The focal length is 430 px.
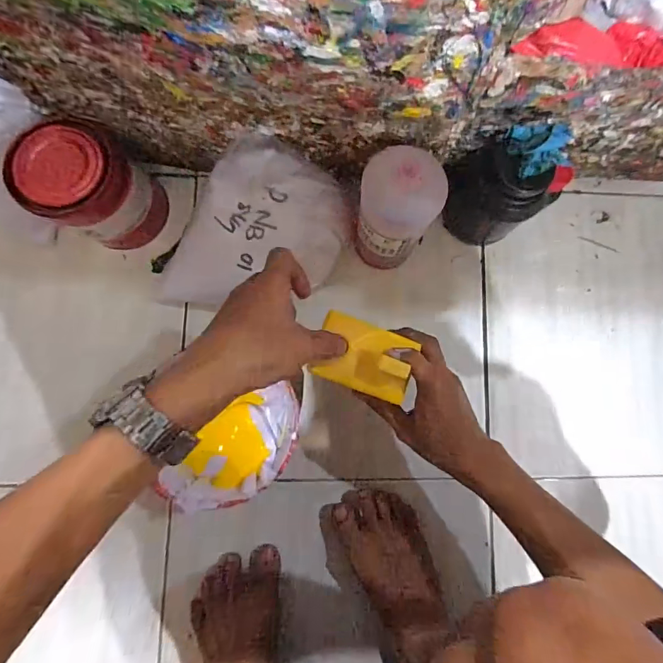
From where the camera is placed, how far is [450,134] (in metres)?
0.416

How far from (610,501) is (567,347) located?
202 millimetres

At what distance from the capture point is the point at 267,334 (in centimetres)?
28.6

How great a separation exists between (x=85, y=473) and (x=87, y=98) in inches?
14.44

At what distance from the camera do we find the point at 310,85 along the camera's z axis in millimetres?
342

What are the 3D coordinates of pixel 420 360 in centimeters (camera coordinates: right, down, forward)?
(7.9, 2.3, 36.6)

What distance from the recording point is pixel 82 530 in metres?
0.226

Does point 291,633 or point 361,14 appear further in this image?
point 291,633

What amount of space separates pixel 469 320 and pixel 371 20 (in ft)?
1.321

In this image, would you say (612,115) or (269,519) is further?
(269,519)

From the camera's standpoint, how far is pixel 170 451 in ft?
0.830

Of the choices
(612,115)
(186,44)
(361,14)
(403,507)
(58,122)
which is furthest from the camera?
(403,507)

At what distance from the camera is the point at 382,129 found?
0.412 metres

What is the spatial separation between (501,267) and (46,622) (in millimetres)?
701

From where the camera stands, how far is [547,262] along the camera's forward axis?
0.570 m

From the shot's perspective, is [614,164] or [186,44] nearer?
[186,44]

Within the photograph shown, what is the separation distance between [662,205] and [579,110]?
0.274m

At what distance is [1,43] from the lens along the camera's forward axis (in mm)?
345

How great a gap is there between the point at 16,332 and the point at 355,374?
1.547ft

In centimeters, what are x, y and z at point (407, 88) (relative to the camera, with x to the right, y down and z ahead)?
(6.6, -20.7, 33.9)

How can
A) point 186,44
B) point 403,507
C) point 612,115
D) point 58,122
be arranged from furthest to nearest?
point 403,507 > point 58,122 > point 612,115 > point 186,44

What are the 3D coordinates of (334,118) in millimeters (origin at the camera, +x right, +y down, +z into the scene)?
(4, -206, 394)

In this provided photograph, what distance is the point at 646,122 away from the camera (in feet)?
1.315
